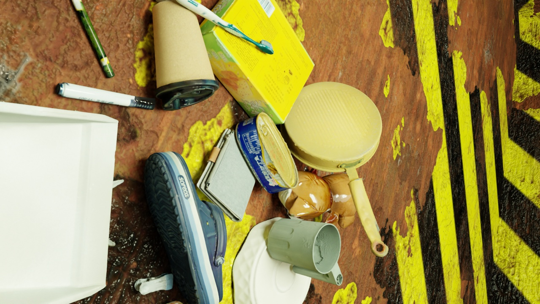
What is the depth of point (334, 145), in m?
0.693
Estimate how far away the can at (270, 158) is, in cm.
68.2
